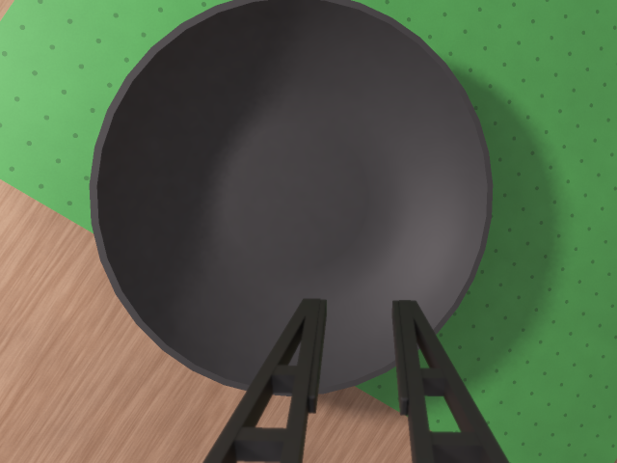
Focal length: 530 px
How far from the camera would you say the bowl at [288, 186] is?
276 mm.

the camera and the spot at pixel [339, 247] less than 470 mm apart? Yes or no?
Yes.

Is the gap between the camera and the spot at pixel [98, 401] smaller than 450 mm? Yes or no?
Yes.

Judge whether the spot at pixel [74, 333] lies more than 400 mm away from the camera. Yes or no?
No.

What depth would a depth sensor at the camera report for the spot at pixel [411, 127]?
270 mm.

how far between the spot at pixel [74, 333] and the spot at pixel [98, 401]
38 mm.

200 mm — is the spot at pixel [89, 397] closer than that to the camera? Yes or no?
No.

